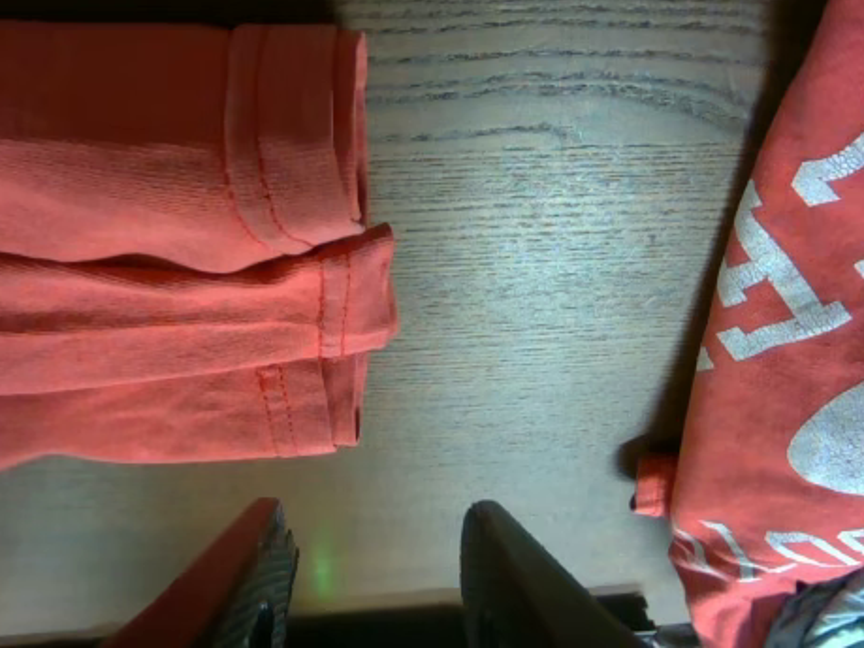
[request] You're looking through the wrist camera. How would you move to aim straight at the red cloth seen at (83, 262) (cm)? Return JSON. Use signs: + is right and down.
[reply] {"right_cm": -6.4, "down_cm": -2.4}
[request] how far ahead along the gripper direction is the red cloth seen at (83, 262)
Measure in cm. Return JSON.
[reply] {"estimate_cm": 5.4}
